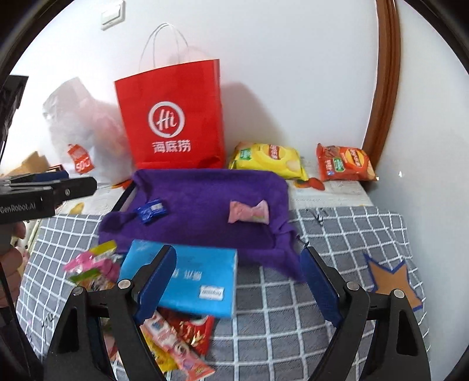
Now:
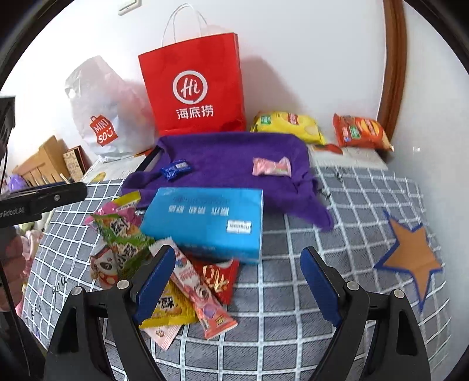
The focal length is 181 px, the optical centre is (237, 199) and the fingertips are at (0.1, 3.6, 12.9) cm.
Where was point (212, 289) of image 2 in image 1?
[189, 344]
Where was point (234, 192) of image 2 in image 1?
[208, 254]
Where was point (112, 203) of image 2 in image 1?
[89, 252]
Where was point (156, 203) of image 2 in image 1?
[131, 258]
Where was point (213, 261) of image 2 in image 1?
[189, 317]
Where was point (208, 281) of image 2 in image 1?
[185, 336]
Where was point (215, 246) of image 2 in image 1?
[189, 309]
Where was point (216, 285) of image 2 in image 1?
[193, 340]
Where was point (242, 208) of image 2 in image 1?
[215, 273]
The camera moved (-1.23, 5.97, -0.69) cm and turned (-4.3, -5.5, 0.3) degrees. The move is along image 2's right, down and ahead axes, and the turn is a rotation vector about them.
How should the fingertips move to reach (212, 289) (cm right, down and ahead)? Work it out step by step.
In image 1: (189, 344)
Lens distortion: too large to triangulate
Estimated depth ≈ 18.5 cm
Right of the camera ≈ -2.9 cm
Down from the camera ≈ 10.2 cm
Offset = (right, down, depth) - fingertips = (-2.9, 10.2, 18.5) - (0.1, 3.6, 12.9) = (-3.0, 6.6, 5.6) cm
Between the fingers? no
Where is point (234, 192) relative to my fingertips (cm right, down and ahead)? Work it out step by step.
In image 1: (208, 254)
Lens distortion: small
Corrected for the turn = (208, 254) rotated by (4.3, 5.5, -0.3) degrees = (226, 239)
Disparity in y = 239 - 192 = 47 px
Pixels from centre = 239 - 199 = 40 px
Depth = (focal length · move down - pixels from centre · move ahead) / disparity = (181 · 5.97 - 40 · (-0.69)) / 47 = (1080.57 - (-27.6)) / 47 = 1108.17 / 47 = 23.6 cm
Right of the camera = (x - centre x) · depth / focal length = (234 - 237) · 23.6 / 181 = -0.4 cm
Down from the camera = (y - centre y) · depth / focal length = (192 - 199) · 23.6 / 181 = -0.9 cm
Offset = (right, down, depth) - fingertips = (-0.4, -0.9, 23.6) - (0.1, 3.6, 12.9) = (-0.5, -4.5, 10.7) cm
Between the fingers? no
